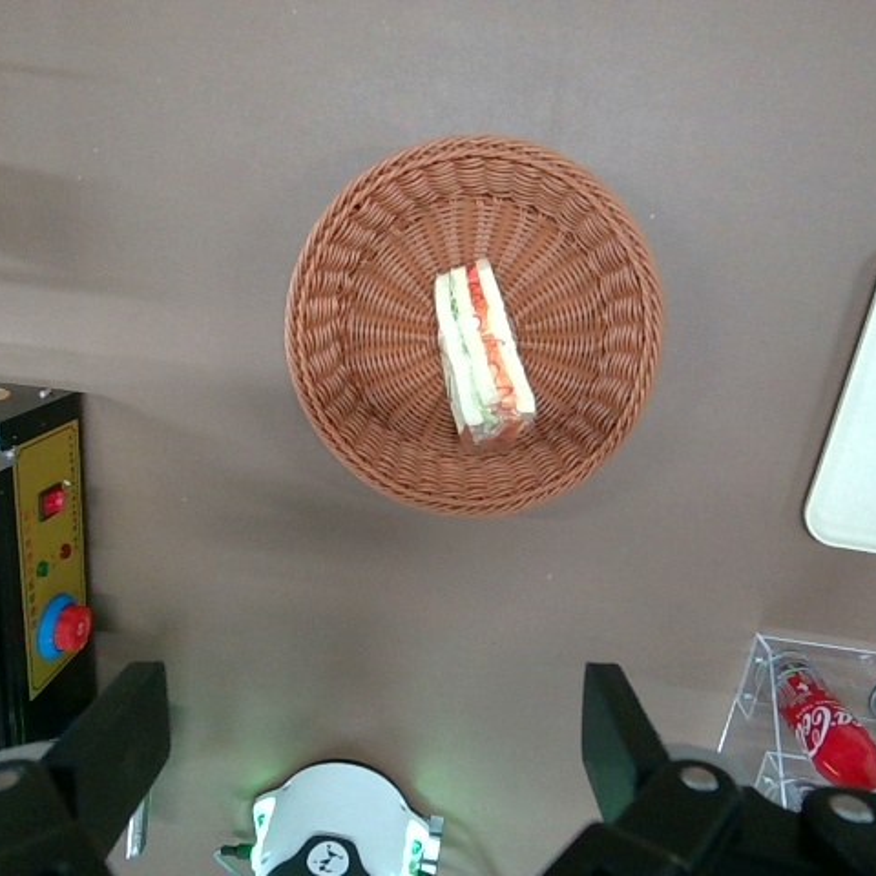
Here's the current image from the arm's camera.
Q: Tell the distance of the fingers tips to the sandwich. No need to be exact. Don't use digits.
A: three hundred sixty-three millimetres
